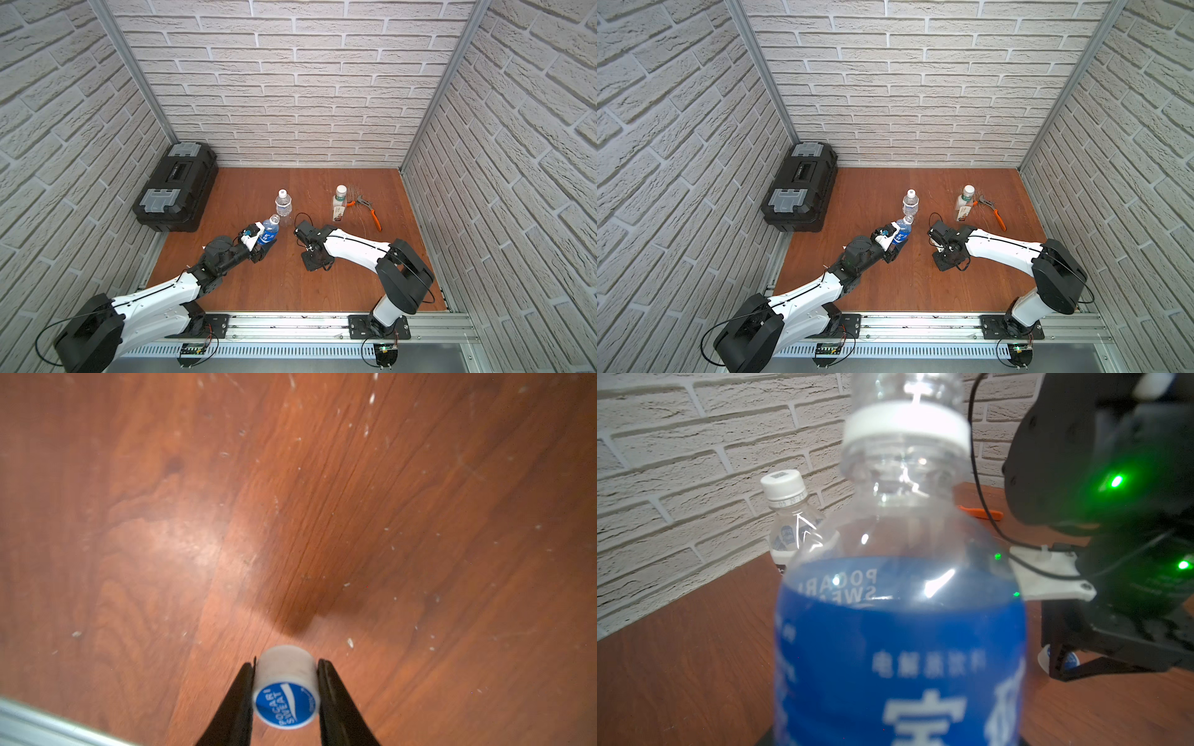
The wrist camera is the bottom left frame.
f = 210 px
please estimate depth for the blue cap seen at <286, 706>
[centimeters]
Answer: 7.8 cm
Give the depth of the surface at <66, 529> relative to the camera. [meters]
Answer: 0.107 m
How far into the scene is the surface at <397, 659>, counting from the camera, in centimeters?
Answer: 12.6 cm
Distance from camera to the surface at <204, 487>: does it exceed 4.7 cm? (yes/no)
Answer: yes
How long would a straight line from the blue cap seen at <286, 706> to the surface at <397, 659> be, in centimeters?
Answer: 8.3 cm
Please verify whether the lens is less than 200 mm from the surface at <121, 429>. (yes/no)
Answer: yes
